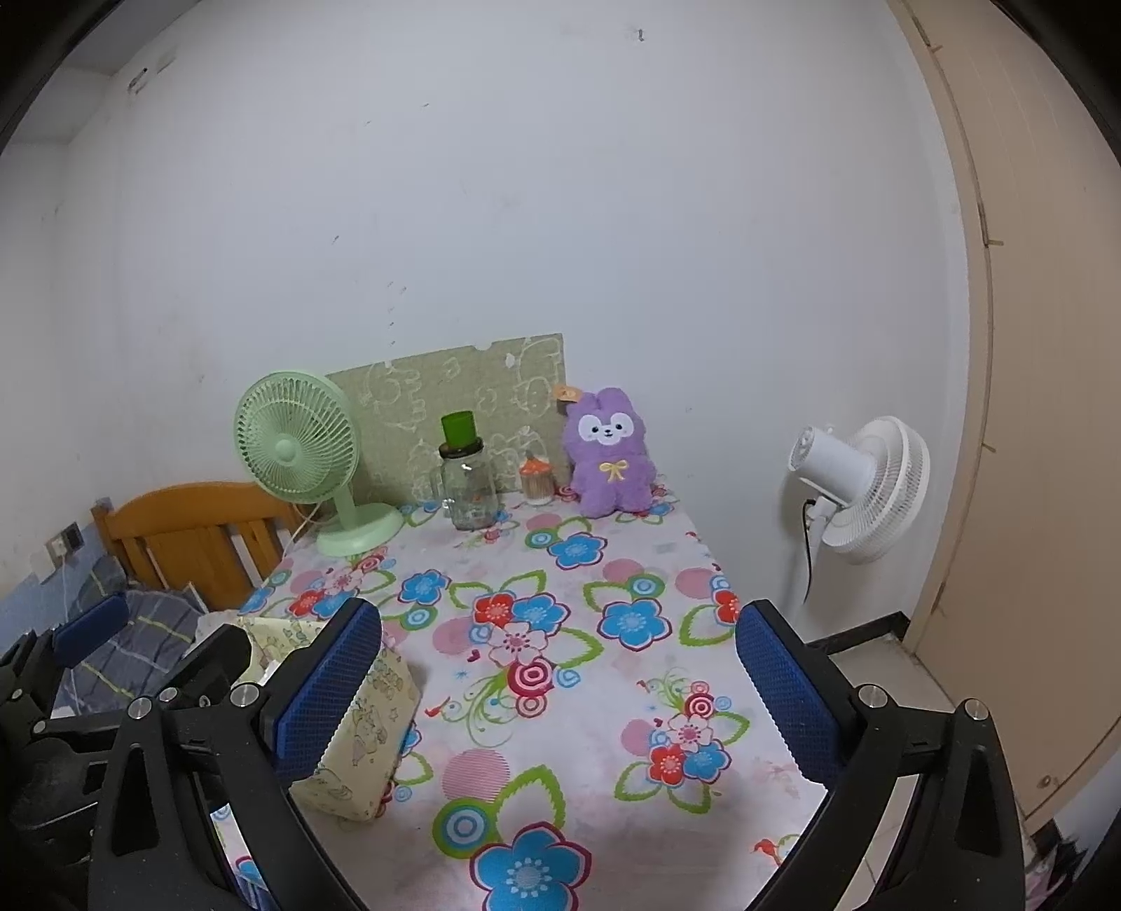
Turn the photo upside down with a half-turn. Is the white fan at column 874, row 478 then to the right or left of the purple plush at column 604, row 434? Answer in JSON. -> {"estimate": "left"}
To guide a person at the camera from the purple plush at column 604, row 434 to the white fan at column 874, row 478, do I say go right or left? Answer in JSON. -> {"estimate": "right"}
